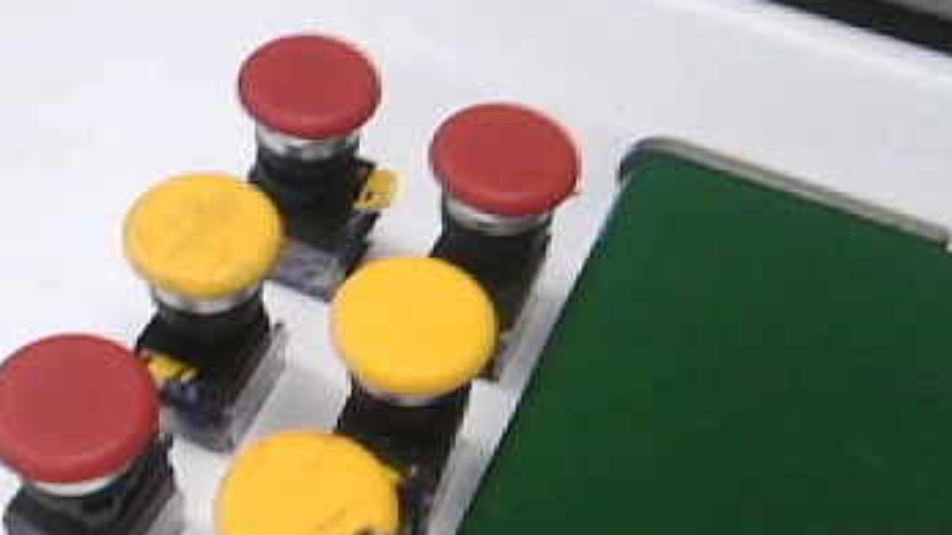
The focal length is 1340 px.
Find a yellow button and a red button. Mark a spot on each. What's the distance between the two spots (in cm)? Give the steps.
Yellow button: pixel (300, 492), depth ≈ 27.7 cm
Red button: pixel (67, 404), depth ≈ 28.9 cm
Gap in the image plane ≈ 5.4 cm
Depth gap = 28.9 − 27.7 = 1.2 cm
Total distance = √(gap in the image plane² + depth gap²) = √(5.4² + 1.2²) = 5.5 cm
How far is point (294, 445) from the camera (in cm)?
28.4
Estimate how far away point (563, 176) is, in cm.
33.3
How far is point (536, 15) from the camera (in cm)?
47.9
